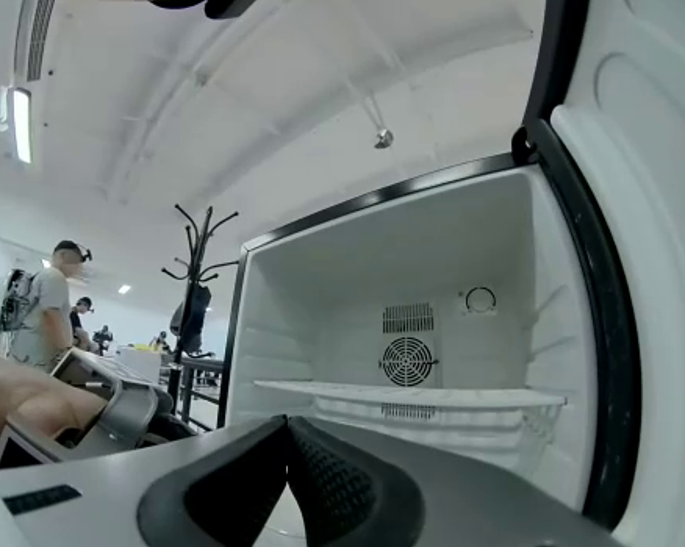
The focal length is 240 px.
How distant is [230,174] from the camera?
3.520 meters

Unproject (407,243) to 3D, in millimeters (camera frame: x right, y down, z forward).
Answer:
(99, -47, 368)

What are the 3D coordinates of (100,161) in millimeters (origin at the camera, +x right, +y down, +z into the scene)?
(-3843, -2066, 2537)

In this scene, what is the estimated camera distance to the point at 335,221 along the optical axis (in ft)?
1.144

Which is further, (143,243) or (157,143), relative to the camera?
(143,243)

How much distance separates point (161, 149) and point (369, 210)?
13.630ft

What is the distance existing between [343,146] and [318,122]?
49.5cm

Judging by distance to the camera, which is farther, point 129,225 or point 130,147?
point 129,225

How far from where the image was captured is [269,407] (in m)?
0.359

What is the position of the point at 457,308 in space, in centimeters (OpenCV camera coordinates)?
(21.1, 6.0, 42.8)

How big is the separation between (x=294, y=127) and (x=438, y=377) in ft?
11.525

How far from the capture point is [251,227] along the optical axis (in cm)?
458.9

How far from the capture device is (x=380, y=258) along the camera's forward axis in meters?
0.406

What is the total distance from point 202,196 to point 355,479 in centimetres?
473.9

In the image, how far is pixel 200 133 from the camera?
2810mm

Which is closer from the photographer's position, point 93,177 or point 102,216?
point 93,177

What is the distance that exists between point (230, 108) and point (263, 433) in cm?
367.8

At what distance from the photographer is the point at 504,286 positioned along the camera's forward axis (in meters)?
0.401

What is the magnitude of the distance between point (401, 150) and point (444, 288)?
351.8cm

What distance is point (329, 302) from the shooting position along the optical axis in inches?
21.34

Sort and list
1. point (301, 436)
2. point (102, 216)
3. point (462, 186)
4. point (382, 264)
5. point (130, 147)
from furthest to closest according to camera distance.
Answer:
point (102, 216), point (130, 147), point (382, 264), point (462, 186), point (301, 436)

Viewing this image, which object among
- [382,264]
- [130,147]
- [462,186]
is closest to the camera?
[462,186]

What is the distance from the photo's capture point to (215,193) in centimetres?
377.5
